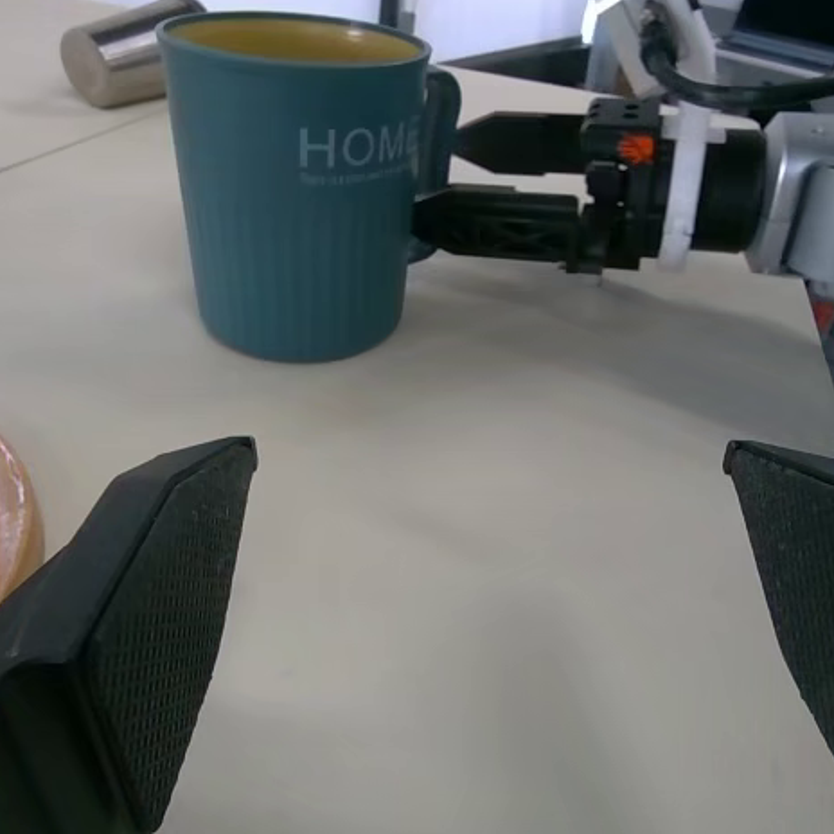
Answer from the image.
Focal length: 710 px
How broad is the mug?
A: 7 centimeters
B: 16 centimeters
C: 74 centimeters
D: 34 centimeters
-> A
Need the mug's length.
A: 26 centimeters
B: 12 centimeters
C: 56 centimeters
-> B
How much distance separates the camera from the mug?
A: 44 centimeters
B: 30 centimeters
C: 20 centimeters
-> C
